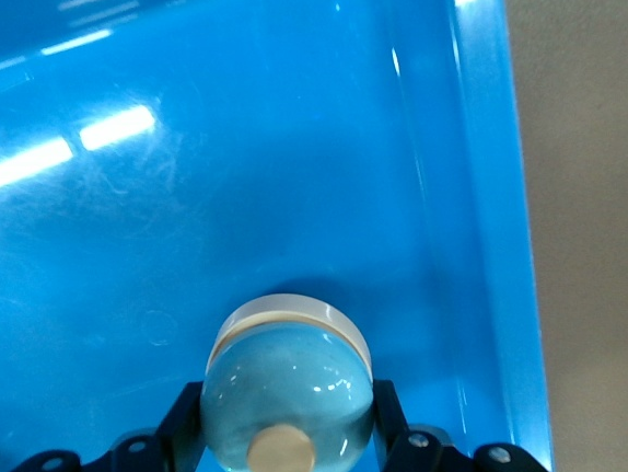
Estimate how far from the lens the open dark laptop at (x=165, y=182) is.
I can't spot any open dark laptop.

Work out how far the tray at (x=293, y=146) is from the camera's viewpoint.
Depth: 14.9 centimetres.

